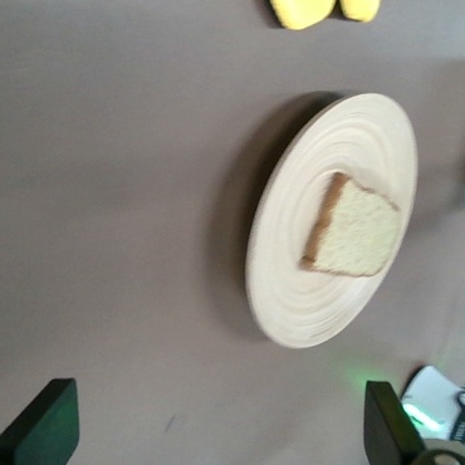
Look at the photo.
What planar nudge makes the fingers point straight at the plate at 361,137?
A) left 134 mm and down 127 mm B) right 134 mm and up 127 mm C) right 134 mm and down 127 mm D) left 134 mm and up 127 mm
B) right 134 mm and up 127 mm
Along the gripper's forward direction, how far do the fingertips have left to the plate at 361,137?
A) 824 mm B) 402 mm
B) 402 mm
